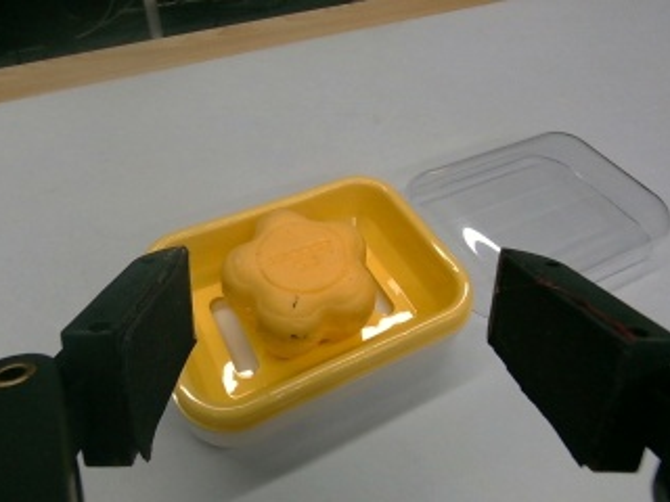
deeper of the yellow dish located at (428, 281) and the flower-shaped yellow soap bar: the yellow dish
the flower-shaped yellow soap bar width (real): 59 mm
